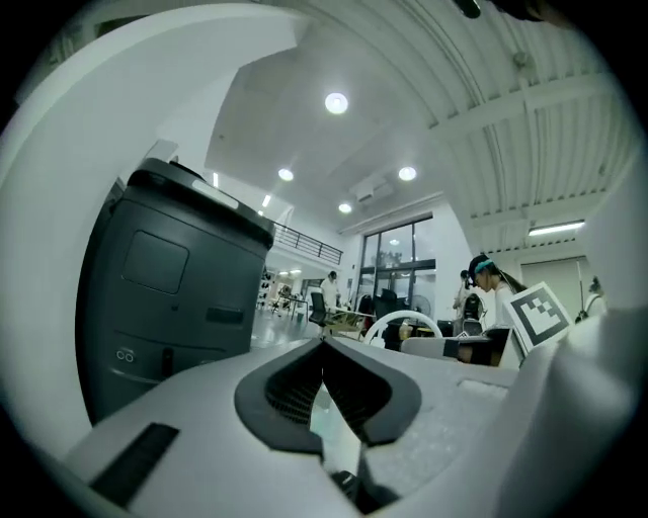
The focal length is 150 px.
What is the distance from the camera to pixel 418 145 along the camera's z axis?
308.9 centimetres

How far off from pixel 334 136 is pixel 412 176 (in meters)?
2.647

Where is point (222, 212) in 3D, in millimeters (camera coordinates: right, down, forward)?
(-271, -129, 358)

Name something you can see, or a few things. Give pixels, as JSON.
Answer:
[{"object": "black cabinet", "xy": [162, 305]}]

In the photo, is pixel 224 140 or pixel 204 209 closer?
pixel 204 209

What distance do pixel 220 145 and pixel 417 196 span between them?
270.50 inches

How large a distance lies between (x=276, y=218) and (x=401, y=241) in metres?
4.980

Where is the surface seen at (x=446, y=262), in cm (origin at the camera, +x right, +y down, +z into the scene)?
(349.5, 5.2, 369.2)

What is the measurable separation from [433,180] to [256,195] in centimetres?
617.3

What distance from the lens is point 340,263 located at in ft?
23.337

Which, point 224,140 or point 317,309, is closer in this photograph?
point 317,309

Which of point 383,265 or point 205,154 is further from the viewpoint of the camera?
point 383,265

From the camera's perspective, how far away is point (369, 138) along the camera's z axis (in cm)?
336.3

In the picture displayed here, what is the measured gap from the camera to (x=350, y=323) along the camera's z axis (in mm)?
2863

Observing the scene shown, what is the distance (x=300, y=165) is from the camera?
14.844ft

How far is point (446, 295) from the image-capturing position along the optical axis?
11.197ft

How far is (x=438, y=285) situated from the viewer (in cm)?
366.9

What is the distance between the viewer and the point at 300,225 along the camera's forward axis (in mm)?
6291
